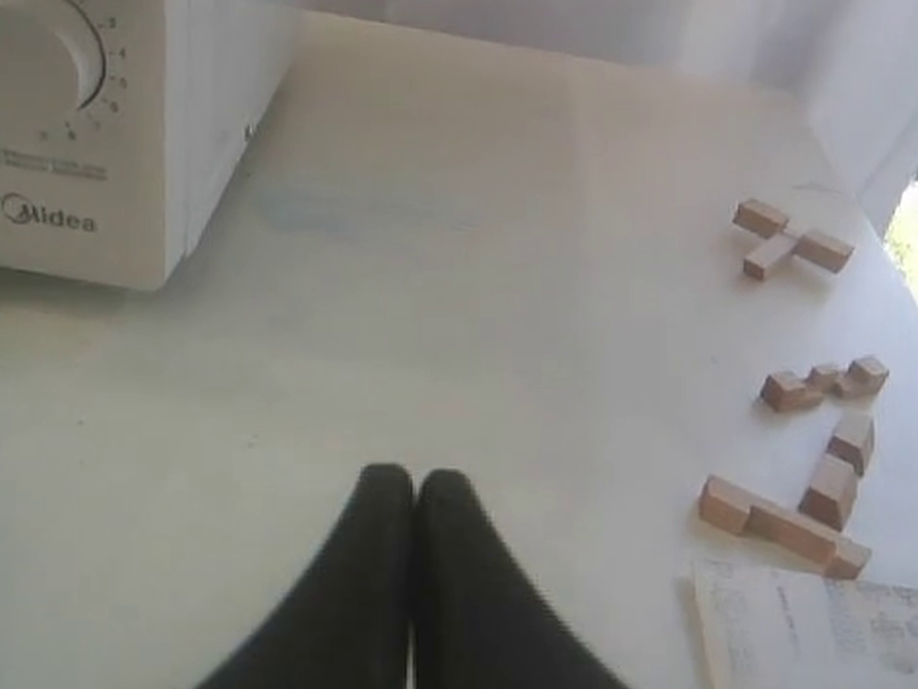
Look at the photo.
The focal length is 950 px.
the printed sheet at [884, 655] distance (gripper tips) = 9.6 in
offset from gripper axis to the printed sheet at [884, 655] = right by 5.8 in; down by 5.5 in
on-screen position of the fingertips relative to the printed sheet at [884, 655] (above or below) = above
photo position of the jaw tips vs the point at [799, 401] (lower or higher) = lower
